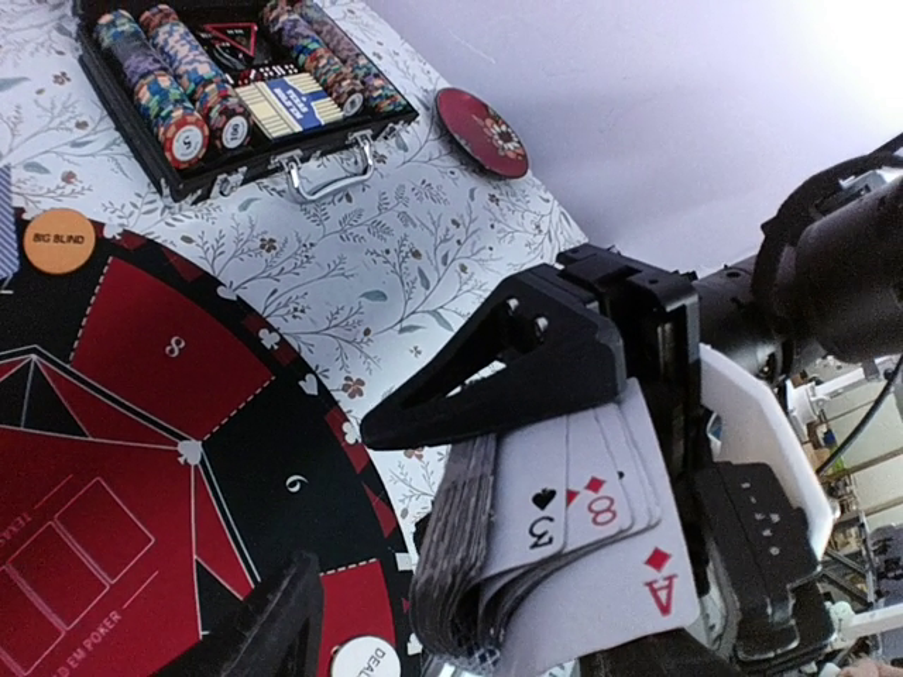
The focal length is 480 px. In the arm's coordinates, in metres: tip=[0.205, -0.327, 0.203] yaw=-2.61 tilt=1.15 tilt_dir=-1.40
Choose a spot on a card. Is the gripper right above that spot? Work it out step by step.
Card: at (531, 461)
Spot straight below the gripper: (229, 578)
Error right in the picture: about 0.022 m
Error up in the picture: about 0.030 m
Picture right, in the arm's axes = (cos(yaw), sin(yaw)) = (cos(-2.61), sin(-2.61)) = (-0.862, -0.507)
Picture up, in the arm's axes = (-sin(yaw), cos(yaw)) = (0.507, -0.862)
Move = error right * picture right + error up * picture up = 0.022 * (-0.862, -0.507) + 0.030 * (0.507, -0.862) = (-0.004, -0.037) m
New position = tip + move = (0.205, -0.327) + (-0.004, -0.037) = (0.201, -0.364) m
Distance to move = sqrt((-0.004)^2 + (-0.037)^2) = 0.037 m
Lined up (within 0.02 m)? 0.037 >= 0.02, so no
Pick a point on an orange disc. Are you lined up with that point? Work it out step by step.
Orange disc: at (61, 239)
Spot straight below the gripper: (229, 578)
Error right in the picture: about -0.156 m
Error up in the picture: about 0.164 m
Picture right, in the arm's axes = (cos(yaw), sin(yaw)) = (cos(-2.61), sin(-2.61)) = (-0.862, -0.507)
Picture up, in the arm's axes = (-sin(yaw), cos(yaw)) = (0.507, -0.862)
Move = error right * picture right + error up * picture up = -0.156 * (-0.862, -0.507) + 0.164 * (0.507, -0.862) = (0.218, -0.062) m
New position = tip + move = (0.205, -0.327) + (0.218, -0.062) = (0.423, -0.389) m
Distance to move = sqrt(0.218^2 + (-0.062)^2) = 0.227 m
Lined up (within 0.02 m)? 0.227 >= 0.02, so no
